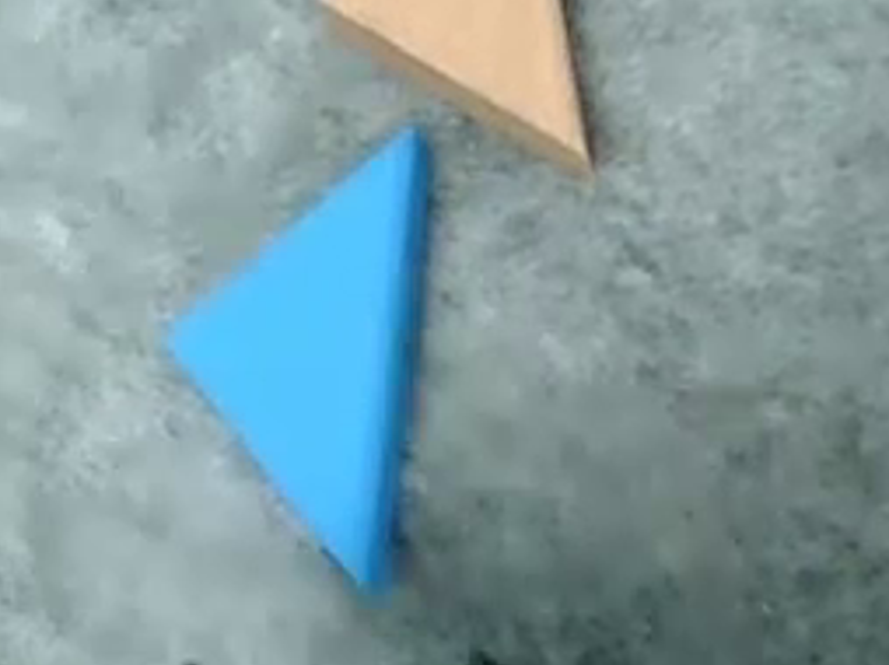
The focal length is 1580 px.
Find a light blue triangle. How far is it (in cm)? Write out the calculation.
Pixel: (295, 351)
Opposite edges: (172, 339), (416, 361)
Size in the image = sqrt((416 - 172)^2 + (361 - 339)^2) = 245 px
Real size ≈ 2.7 cm
Distance = focal length * real size / size in the image = 1580 * 2.7 / 245 = 17.4 cm
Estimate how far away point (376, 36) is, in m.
0.169
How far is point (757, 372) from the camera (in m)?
0.154
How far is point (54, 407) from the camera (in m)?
0.180
